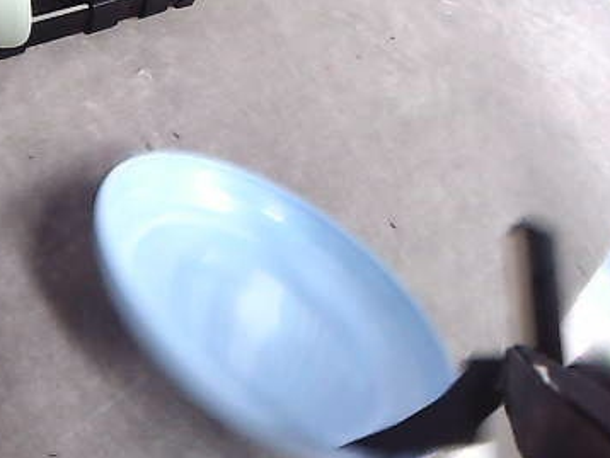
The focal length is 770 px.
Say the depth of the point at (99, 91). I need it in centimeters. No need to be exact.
46 cm

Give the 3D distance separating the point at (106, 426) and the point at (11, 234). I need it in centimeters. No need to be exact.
11 cm

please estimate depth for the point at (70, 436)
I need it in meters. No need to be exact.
0.36 m

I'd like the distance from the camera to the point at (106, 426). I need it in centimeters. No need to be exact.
37 cm

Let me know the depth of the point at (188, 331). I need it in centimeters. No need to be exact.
40 cm

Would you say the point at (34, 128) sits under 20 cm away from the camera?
nope

